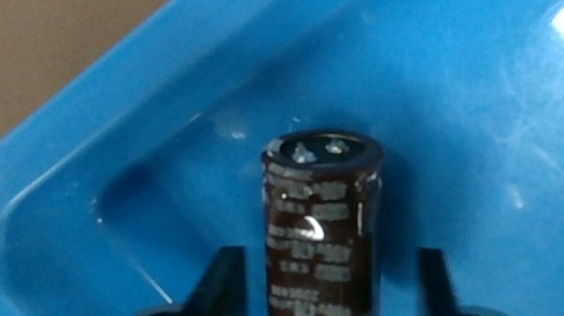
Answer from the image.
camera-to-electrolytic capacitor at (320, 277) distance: 133 millimeters
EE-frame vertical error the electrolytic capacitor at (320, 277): 20 millimeters up
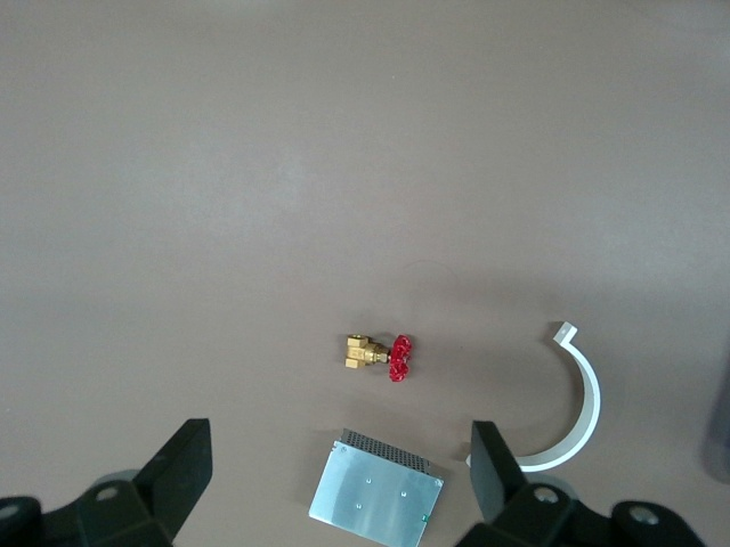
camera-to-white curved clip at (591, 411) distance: 489 millimeters
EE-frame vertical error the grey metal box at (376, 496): 212 millimeters down
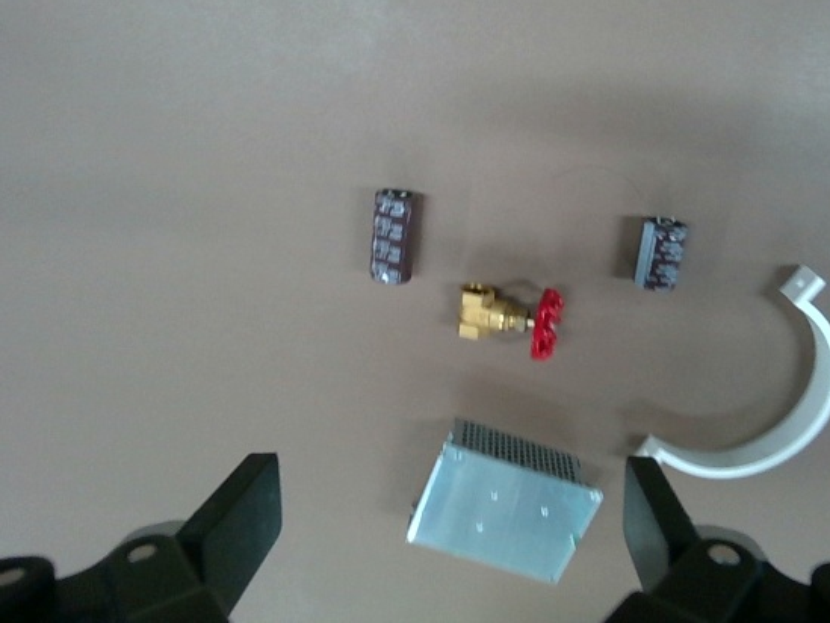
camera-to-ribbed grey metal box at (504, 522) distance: 458 millimeters
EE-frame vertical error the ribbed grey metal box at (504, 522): 164 millimeters down
